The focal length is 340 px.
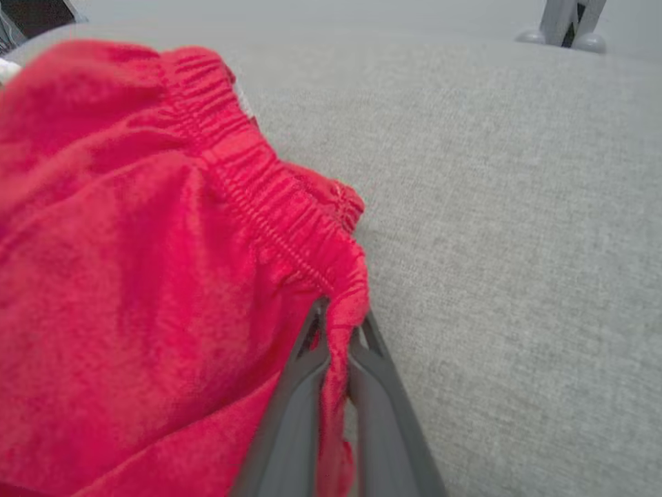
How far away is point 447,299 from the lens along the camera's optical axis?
13.1 cm

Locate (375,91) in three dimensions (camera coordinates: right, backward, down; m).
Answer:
(0.028, -0.215, -0.099)

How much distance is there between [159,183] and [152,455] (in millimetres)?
84

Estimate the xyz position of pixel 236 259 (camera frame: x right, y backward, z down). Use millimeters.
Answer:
(-32, -115, 4)

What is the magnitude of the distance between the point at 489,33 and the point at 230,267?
517mm

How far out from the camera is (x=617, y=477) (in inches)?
3.76

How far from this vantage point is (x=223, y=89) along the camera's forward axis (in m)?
0.124

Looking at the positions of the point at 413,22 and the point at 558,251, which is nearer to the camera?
the point at 558,251

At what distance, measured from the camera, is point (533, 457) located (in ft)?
0.333

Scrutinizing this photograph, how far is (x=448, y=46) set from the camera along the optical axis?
0.788 ft

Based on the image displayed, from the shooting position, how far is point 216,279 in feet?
0.367

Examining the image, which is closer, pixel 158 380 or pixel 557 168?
pixel 158 380

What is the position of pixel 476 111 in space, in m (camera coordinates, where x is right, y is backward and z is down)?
(0.082, -0.190, -0.077)

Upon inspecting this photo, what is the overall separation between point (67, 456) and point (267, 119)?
0.186 metres

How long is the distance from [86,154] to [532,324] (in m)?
0.169

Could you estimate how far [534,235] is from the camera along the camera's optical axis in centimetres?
14.0

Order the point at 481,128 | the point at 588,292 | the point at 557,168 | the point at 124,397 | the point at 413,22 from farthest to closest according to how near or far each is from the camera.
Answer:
the point at 413,22 → the point at 481,128 → the point at 557,168 → the point at 588,292 → the point at 124,397

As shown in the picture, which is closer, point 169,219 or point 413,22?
point 169,219

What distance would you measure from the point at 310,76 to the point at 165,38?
19.3 centimetres

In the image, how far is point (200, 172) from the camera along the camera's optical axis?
121mm

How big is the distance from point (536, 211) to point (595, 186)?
33mm

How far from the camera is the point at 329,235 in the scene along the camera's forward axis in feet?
0.373

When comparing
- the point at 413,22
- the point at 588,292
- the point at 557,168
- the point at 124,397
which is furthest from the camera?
the point at 413,22
